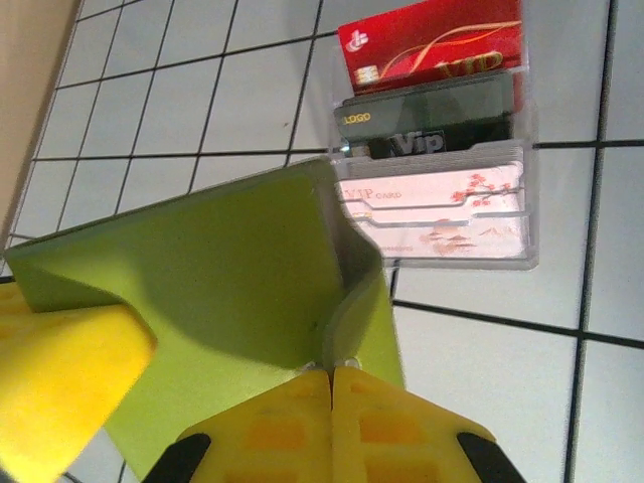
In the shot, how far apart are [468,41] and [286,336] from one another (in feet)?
0.55

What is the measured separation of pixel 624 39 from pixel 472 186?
0.412 feet

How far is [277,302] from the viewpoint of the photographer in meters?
0.09

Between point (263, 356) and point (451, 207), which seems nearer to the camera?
point (263, 356)

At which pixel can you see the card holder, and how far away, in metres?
(232, 272), 0.090 metres

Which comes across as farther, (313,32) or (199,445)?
(313,32)

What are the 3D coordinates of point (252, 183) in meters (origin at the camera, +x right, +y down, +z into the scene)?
(-0.015, -0.013, 0.086)

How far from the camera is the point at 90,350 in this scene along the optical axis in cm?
8.7

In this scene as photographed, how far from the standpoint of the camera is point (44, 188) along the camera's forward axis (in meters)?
0.48

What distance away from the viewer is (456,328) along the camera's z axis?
8.74 inches

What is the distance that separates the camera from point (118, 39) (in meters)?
0.47

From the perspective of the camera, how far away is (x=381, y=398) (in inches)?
2.92

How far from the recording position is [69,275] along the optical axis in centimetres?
9.0

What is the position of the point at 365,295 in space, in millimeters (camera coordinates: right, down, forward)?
(11, 13, 101)

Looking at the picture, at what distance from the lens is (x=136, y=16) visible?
46.5 cm

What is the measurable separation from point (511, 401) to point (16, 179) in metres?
0.62

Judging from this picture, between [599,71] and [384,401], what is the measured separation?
0.23 m

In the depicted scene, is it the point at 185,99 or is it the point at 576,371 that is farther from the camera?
the point at 185,99
